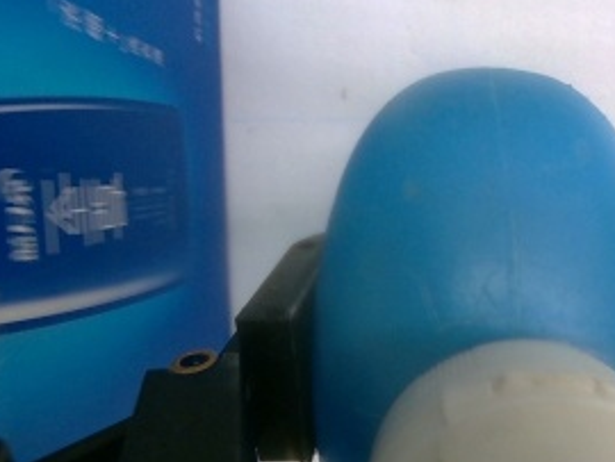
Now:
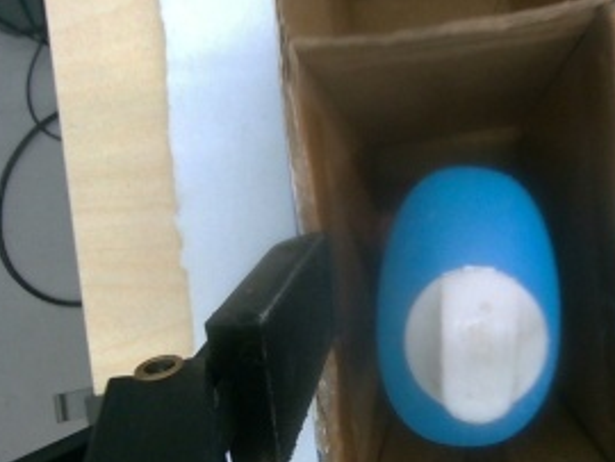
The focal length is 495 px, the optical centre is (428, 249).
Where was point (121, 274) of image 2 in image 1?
out of view
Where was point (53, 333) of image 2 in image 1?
out of view
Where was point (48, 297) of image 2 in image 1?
out of view
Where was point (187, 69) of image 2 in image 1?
out of view
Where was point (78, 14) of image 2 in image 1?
out of view
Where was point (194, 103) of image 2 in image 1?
out of view
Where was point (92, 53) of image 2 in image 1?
out of view
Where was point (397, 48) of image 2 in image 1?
out of view
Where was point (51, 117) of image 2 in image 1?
out of view
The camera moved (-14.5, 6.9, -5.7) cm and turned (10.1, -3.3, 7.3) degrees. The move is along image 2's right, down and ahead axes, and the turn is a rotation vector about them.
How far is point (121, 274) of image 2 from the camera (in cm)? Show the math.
In image 1: out of view, so can't triangulate
Depth by eye ≈ 31.7 cm
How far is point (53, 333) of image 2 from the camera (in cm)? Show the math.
In image 1: out of view, so can't triangulate
Depth by eye ≈ 90.9 cm
